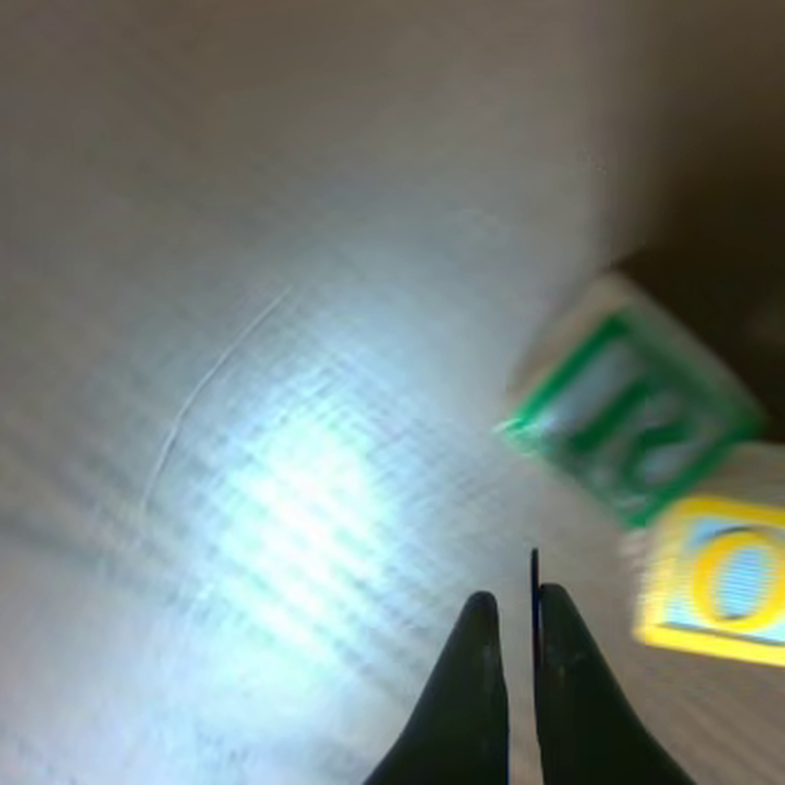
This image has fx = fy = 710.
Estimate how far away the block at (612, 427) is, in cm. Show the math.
Real size ≈ 2.9 cm
Opposite edges: (569, 477), (692, 338)
Apparent size = √((692 − 569)² + (477 − 338)²) = 186 px
Distance from the camera = focal length × real size / apparent size = 710 × 2.9 / 186 = 11.1 cm
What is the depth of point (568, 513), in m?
0.149
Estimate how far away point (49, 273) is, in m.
0.141
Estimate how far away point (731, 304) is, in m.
0.133
